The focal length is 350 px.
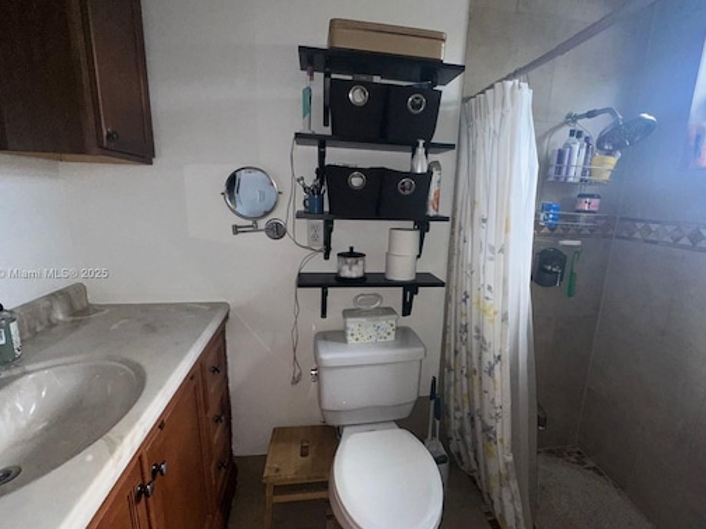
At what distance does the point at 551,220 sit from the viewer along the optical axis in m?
1.58

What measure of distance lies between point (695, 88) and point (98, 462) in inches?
88.7

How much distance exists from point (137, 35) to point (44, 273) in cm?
91

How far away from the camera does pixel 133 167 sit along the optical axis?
4.73 feet

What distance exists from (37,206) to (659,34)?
262cm

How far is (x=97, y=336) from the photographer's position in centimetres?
119

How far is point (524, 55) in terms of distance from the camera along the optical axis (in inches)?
59.2

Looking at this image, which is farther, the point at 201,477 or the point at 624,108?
the point at 624,108

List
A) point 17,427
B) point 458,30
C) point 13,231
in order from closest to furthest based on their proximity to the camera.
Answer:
1. point 17,427
2. point 13,231
3. point 458,30

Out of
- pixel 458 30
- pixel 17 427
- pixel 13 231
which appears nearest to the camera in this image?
pixel 17 427

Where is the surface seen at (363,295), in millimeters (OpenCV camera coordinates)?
(58, 146, 1569)

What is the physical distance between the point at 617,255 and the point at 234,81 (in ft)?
6.32

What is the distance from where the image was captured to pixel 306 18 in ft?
4.58

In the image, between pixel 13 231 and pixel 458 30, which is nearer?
pixel 13 231

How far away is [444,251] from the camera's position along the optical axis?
5.32 feet

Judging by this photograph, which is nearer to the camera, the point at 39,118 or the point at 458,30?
the point at 39,118

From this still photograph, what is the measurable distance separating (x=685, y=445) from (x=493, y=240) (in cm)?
117

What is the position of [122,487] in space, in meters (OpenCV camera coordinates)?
(-0.46, 0.45, 0.71)

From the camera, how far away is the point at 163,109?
142 centimetres

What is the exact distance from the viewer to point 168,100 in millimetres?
1412

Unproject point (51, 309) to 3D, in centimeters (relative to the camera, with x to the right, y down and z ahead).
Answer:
(-105, 16, 129)

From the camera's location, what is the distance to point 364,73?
135cm

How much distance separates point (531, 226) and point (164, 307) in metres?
1.48
